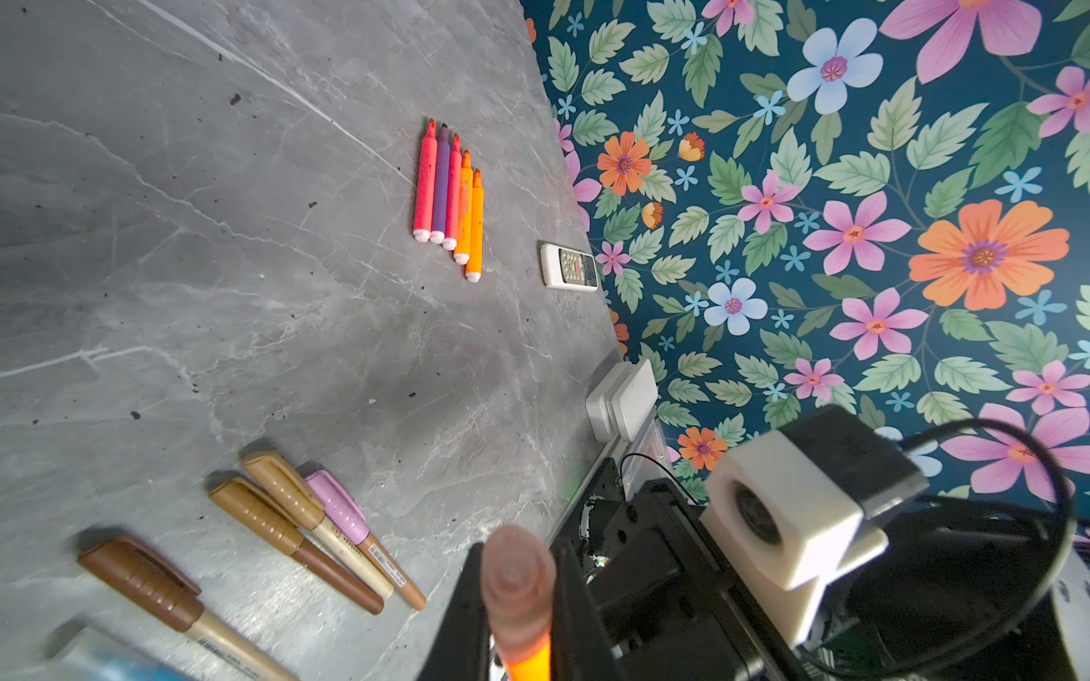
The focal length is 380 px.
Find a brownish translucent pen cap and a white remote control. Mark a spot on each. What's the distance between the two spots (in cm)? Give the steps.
Brownish translucent pen cap: pixel (274, 474), depth ≈ 22.8 cm
White remote control: pixel (569, 268), depth ≈ 54.2 cm
Difference in the image plane ≈ 27.3 cm
Depth difference = 54.2 - 22.8 = 31.4 cm
Total distance = √(difference in the image plane² + depth difference²) = √(27.3² + 31.4²) = 41.6 cm
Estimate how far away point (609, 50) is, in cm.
57.7
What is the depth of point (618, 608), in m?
0.153
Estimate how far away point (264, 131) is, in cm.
26.3
